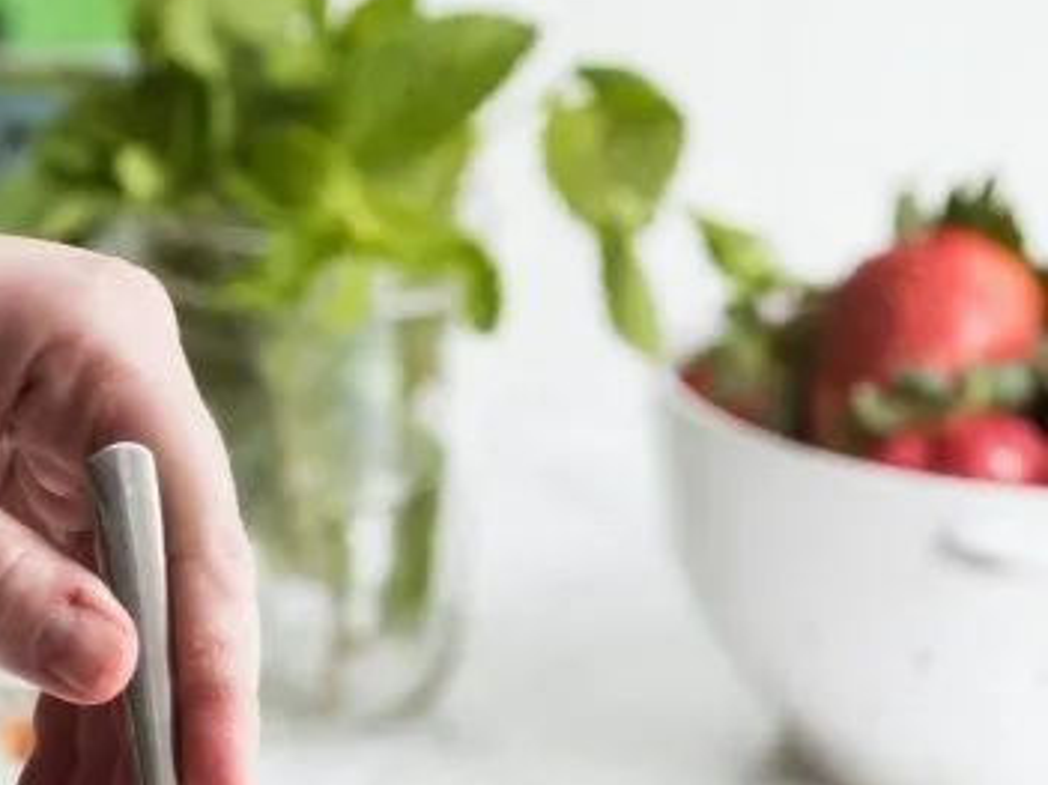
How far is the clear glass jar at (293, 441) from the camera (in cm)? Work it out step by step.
Opposite edges: (237, 229), (399, 721)
Actual span ≈ 11.9 cm
Span in the image = √((399 − 237)² + (721 − 229)²) = 518 px
Focal length ≈ 5880 px
Depth = focal length × actual span ÷ span in the image = 5880 × 11.9 ÷ 518 = 135.1 cm
